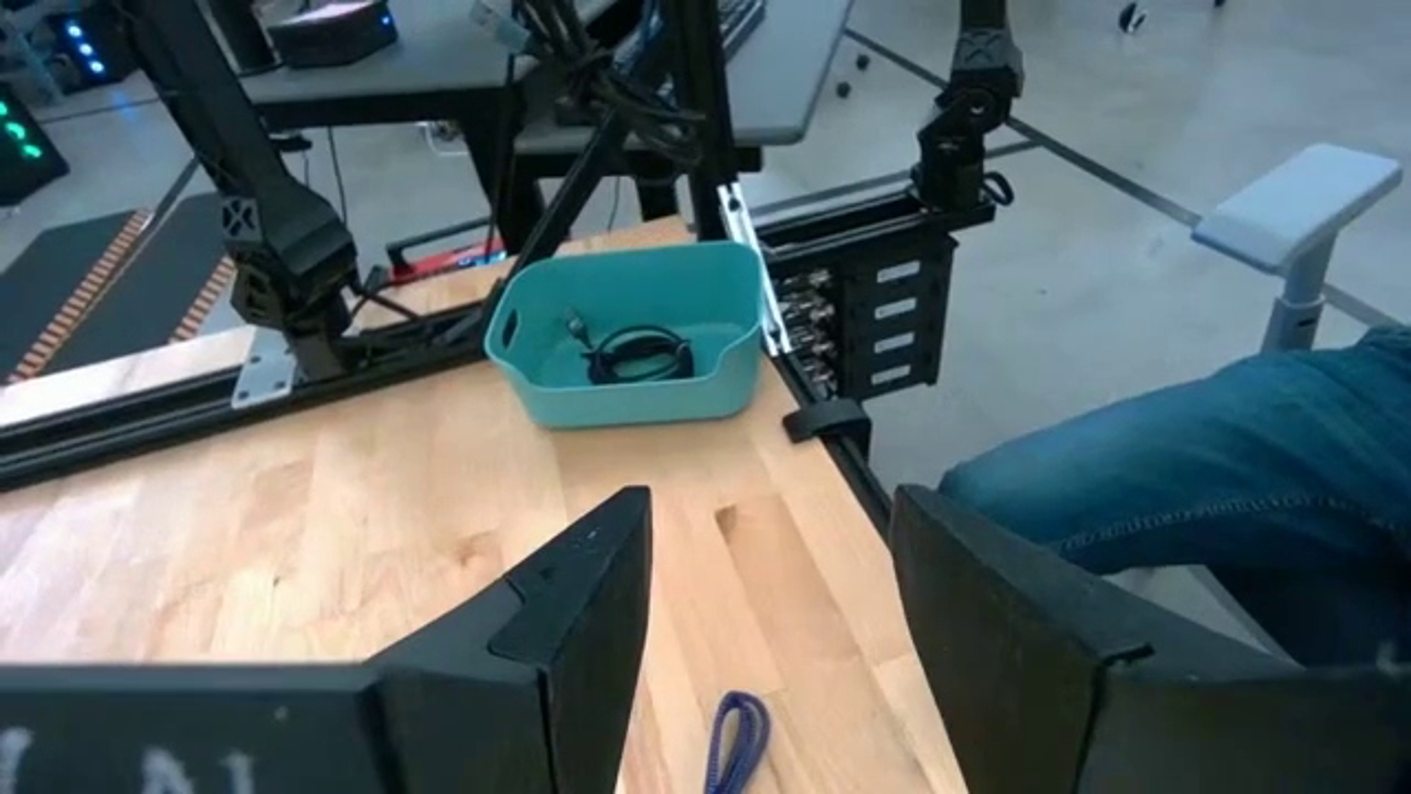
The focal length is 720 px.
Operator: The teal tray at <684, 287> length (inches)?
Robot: 9 in.
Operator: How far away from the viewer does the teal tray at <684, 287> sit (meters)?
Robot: 0.59 m.
